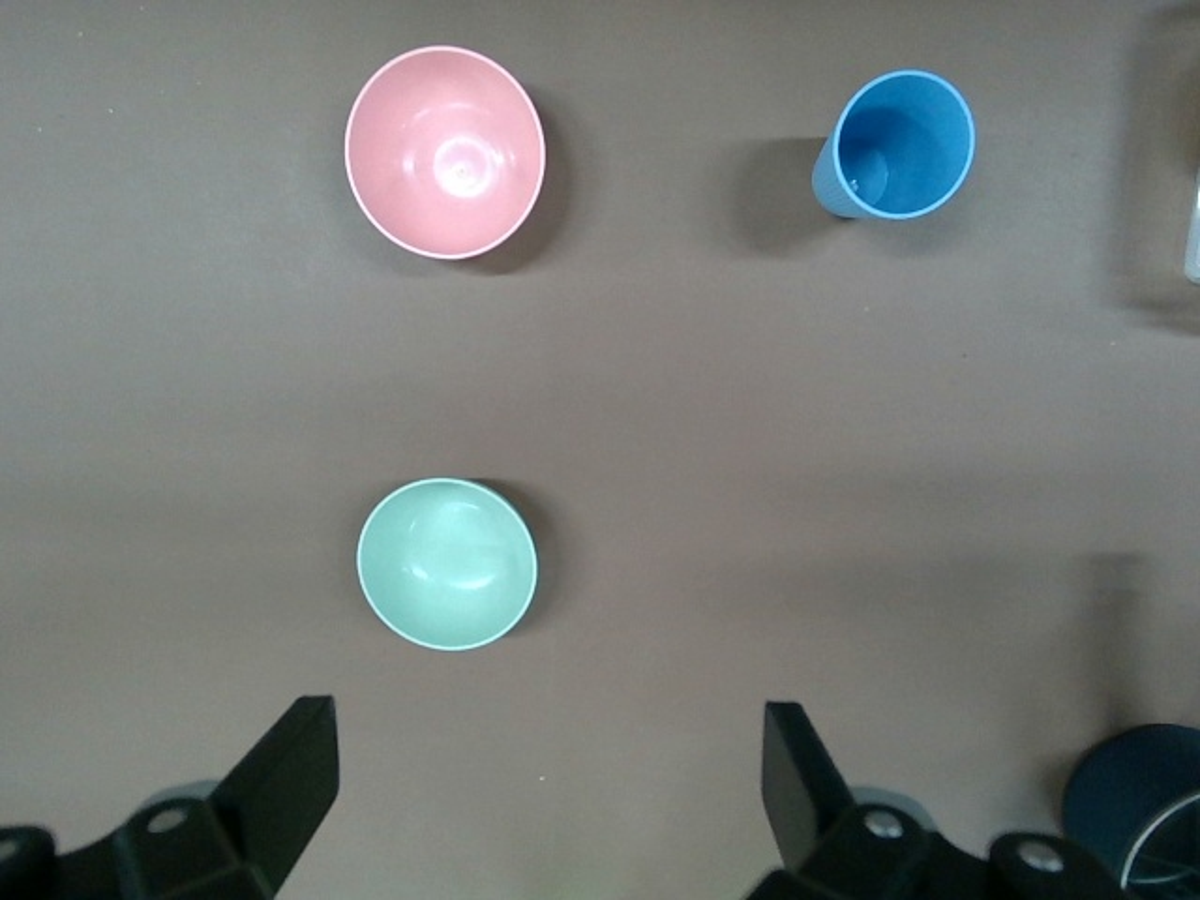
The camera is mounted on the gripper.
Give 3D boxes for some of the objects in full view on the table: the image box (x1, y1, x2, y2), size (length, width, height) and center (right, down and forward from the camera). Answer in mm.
1. blue cup: [812, 69, 975, 219]; [85, 81, 94]; [183, -195, 480] mm
2. pink bowl: [345, 47, 546, 259]; [132, 131, 46]; [-105, -206, 513] mm
3. mint green bowl: [356, 478, 538, 651]; [133, 127, 35]; [-118, 88, 574] mm

